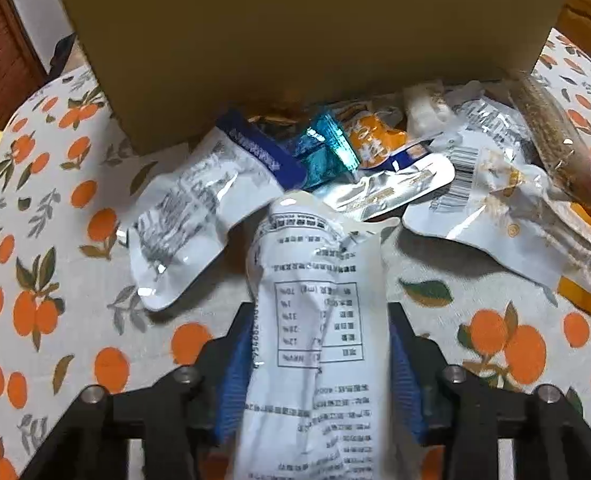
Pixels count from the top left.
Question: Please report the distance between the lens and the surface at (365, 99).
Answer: Looks like 187 mm.

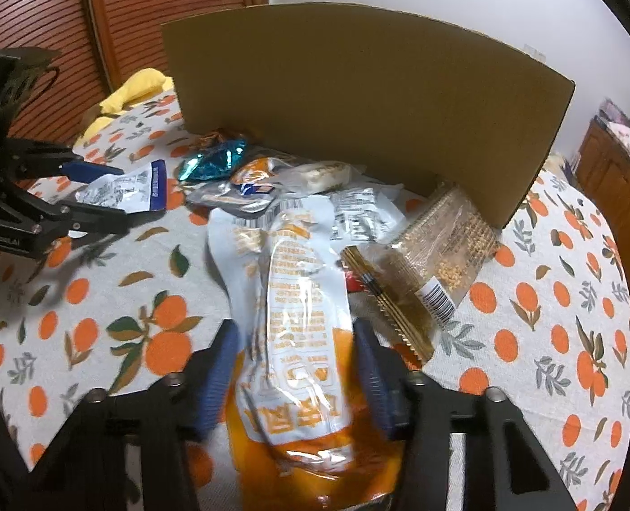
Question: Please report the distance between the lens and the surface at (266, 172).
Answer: Looks like 173 mm.

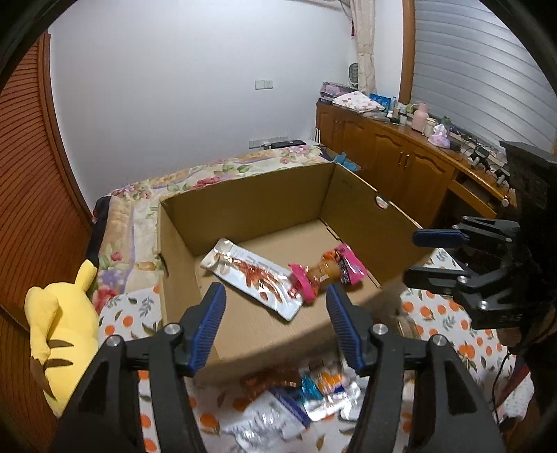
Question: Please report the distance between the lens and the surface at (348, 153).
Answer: Looks like 1819 mm.

